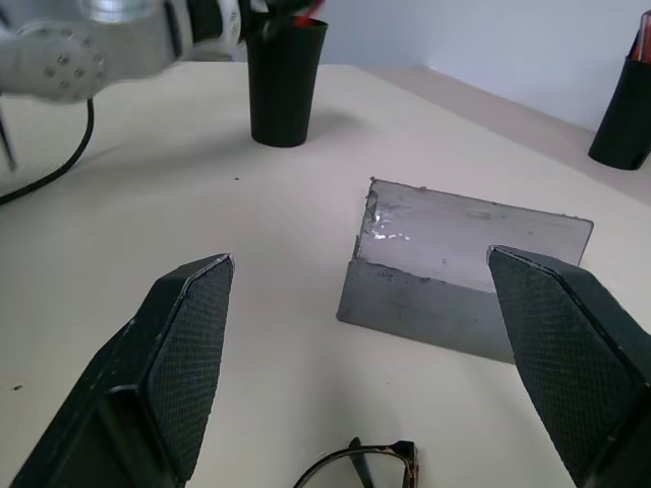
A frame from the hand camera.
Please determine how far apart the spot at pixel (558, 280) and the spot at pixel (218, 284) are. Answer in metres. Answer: 0.069m.
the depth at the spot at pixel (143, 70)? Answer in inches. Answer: 11.1in.
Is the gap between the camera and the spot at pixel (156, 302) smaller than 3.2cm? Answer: No.
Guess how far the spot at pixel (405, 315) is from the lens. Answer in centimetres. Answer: 21.7cm.
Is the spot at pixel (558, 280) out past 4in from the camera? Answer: No.
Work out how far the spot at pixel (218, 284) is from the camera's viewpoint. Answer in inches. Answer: 3.5in.
